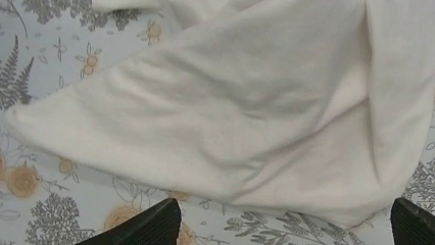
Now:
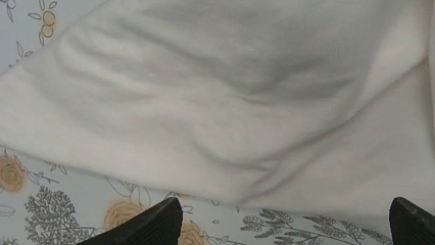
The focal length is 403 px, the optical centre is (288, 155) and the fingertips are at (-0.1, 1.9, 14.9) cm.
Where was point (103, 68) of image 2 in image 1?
[142, 89]
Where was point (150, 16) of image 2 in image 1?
[191, 51]
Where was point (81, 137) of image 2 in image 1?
[106, 144]
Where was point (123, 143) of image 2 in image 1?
[141, 150]
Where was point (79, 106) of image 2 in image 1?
[112, 119]
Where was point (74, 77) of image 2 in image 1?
[115, 95]
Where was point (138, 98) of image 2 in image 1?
[164, 113]
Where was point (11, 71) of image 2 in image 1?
[61, 91]
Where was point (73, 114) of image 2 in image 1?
[104, 126]
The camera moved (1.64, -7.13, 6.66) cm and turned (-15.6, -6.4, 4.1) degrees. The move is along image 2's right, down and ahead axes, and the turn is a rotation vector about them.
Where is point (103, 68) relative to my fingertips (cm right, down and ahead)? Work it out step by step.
Match in image 1: (142, 89)
Lens distortion: small
Corrected for the turn = (142, 89) rotated by (15.6, 6.4, -4.1) degrees = (173, -17)
Disparity in y = -17 - 68 = -85 px
Pixels from centre = -17 - 155 = -172 px
Depth = (focal length * move down - pixels from centre * move ahead) / disparity = (403 * (-7.13) - (-172) * 6.66) / (-85) = (-2873.39 - (-1145.52)) / (-85) = -1727.87 / (-85) = 20.3 cm
Right of the camera = (x - centre x) * depth / focal length = (103 - 288) * 20.3 / 403 = -9.3 cm
Down from the camera = (y - centre y) * depth / focal length = (68 - 155) * 20.3 / 403 = -4.4 cm
From the fingertips = (right, down, depth) - fingertips = (-9.3, -4.4, 20.3) - (-0.1, 1.9, 14.9) = (-9.2, -6.3, 5.4) cm
If I closed now, would that point be between the fingertips? no
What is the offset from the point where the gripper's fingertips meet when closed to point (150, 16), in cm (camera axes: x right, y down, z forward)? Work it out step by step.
Match in image 1: (191, 51)
Lens distortion: small
Corrected for the turn = (191, 51) rotated by (15.6, 6.4, -4.1) degrees = (218, -68)
Disparity in y = -68 - 16 = -84 px
Pixels from centre = -68 - 155 = -223 px
Depth = (focal length * move down - pixels from centre * move ahead) / disparity = (403 * (-7.13) - (-223) * 6.66) / (-84) = (-2873.39 - (-1485.18)) / (-84) = -1388.21 / (-84) = 16.5 cm
Right of the camera = (x - centre x) * depth / focal length = (150 - 288) * 16.5 / 403 = -5.7 cm
Down from the camera = (y - centre y) * depth / focal length = (16 - 155) * 16.5 / 403 = -5.7 cm
From the fingertips = (right, down, depth) - fingertips = (-5.7, -5.7, 16.5) - (-0.1, 1.9, 14.9) = (-5.6, -7.6, 1.6) cm
If I closed now, would that point be between the fingertips? no
